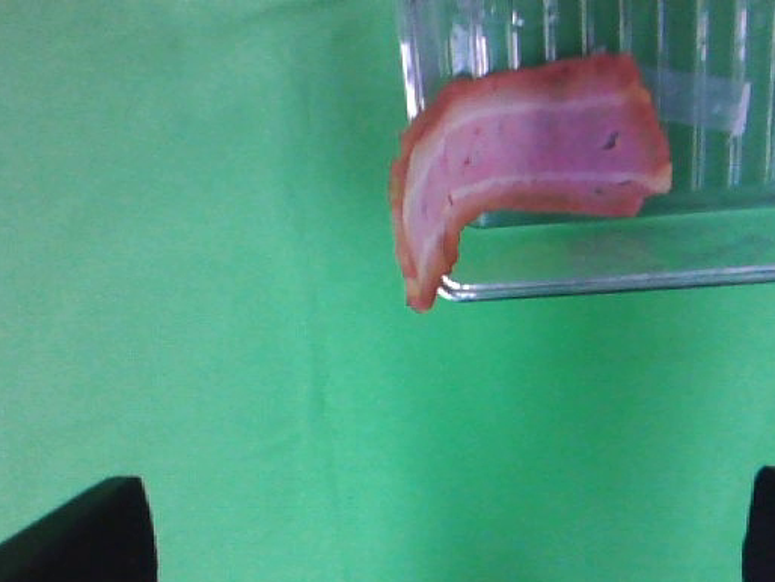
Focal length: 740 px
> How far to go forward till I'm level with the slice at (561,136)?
~129 mm
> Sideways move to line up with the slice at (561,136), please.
36 mm right
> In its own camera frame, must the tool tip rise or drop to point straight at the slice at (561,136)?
Up
